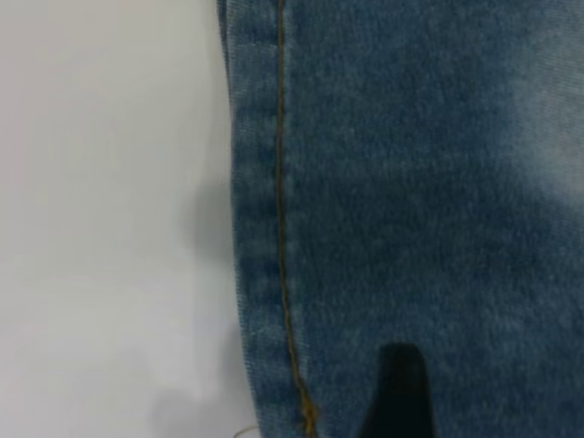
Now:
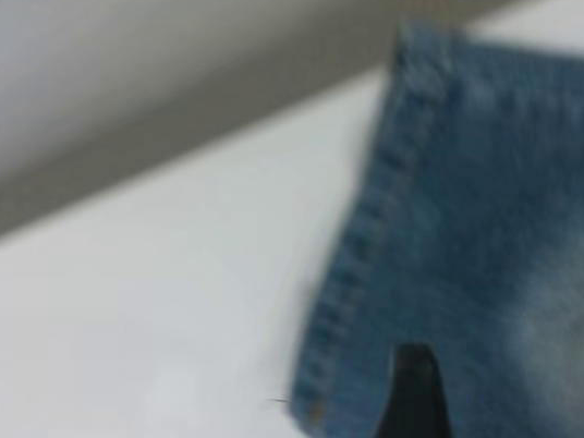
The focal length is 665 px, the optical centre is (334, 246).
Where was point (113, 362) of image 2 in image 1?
out of view
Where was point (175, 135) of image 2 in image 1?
out of view
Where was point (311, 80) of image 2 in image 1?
out of view
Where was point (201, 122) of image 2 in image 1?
out of view
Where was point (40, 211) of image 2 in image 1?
out of view
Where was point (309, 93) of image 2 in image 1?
out of view
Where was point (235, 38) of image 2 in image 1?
out of view
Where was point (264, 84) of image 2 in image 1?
out of view
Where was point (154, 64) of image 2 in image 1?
out of view
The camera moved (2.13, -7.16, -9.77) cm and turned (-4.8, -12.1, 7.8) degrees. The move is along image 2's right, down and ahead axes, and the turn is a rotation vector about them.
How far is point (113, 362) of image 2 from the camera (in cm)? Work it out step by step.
In image 1: out of view, so can't triangulate
Depth ≈ 32.7 cm
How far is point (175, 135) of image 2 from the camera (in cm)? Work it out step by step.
In image 1: out of view, so can't triangulate
Depth ≈ 31.9 cm
